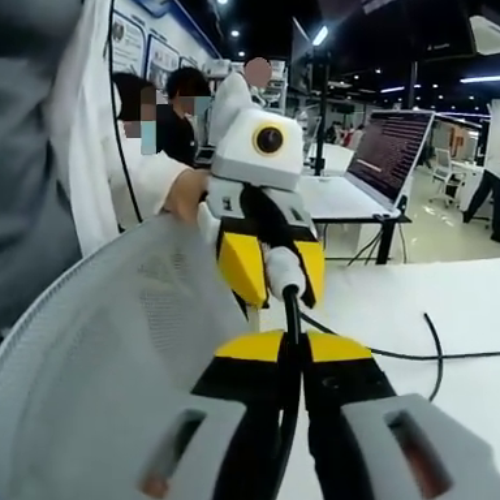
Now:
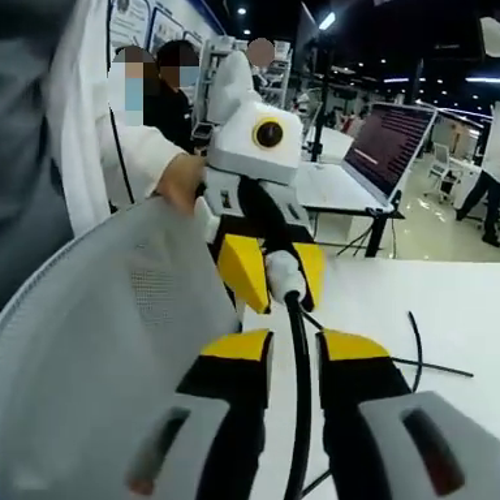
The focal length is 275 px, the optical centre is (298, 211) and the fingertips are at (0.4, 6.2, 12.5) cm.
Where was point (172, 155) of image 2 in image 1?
[177, 172]
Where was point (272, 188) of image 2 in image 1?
[275, 194]
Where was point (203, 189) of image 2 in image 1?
[205, 195]
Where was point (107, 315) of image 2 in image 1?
[117, 328]
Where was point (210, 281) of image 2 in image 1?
[220, 294]
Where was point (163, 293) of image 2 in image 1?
[173, 306]
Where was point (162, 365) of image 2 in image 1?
[173, 376]
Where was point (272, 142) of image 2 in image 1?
[273, 148]
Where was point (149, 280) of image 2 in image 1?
[159, 294]
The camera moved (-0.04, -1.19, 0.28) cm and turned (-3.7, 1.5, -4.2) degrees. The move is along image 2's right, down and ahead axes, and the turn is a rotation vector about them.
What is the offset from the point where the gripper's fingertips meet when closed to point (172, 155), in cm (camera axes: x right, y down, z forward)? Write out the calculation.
Match in image 1: (177, 172)
Lens distortion: noticeable, but triangulation still works here
With the camera's turn undone = (177, 172) rotated by (3.7, -1.5, 4.2) degrees = (171, 144)
Shift in y = 144 − 155 = -11 px
Pixels from centre = 144 − 211 = -67 px
Depth = (focal length × move down − pixels from centre × move ahead) / shift = (275 × (-1.19) − (-67) × 0.28) / (-11) = (-327.25 − (-18.76)) / (-11) = -308.49 / (-11) = 28.0 cm
Right of the camera ≈ -14.0 cm
Down from the camera ≈ -6.2 cm
Offset = (right, down, depth) − fingertips = (-14.0, -6.2, 28.0) − (0.4, 6.2, 12.5) = (-14.4, -12.4, 15.5) cm
Would closing now pinch that exact spot? no
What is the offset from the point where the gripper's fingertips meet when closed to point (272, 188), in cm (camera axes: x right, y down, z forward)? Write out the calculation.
Match in image 1: (275, 194)
Lens distortion: small
With the camera's turn undone = (275, 194) rotated by (3.7, -1.5, 4.2) degrees = (270, 174)
Shift in y = 174 − 188 = -14 px
Pixels from centre = 174 − 211 = -37 px
Depth = (focal length × move down − pixels from centre × move ahead) / shift = (275 × (-1.19) − (-37) × 0.28) / (-14) = (-327.25 − (-10.36)) / (-14) = -316.89 / (-14) = 22.6 cm
Right of the camera = (x − centre x) × depth / focal length = (272 − 298) × 22.6 / 275 = -2.1 cm
Down from the camera = (y − centre y) × depth / focal length = (188 − 211) × 22.6 / 275 = -1.9 cm
Offset = (right, down, depth) − fingertips = (-2.1, -1.9, 22.6) − (0.4, 6.2, 12.5) = (-2.5, -8.1, 10.1) cm
Would closing now pinch that exact spot? no
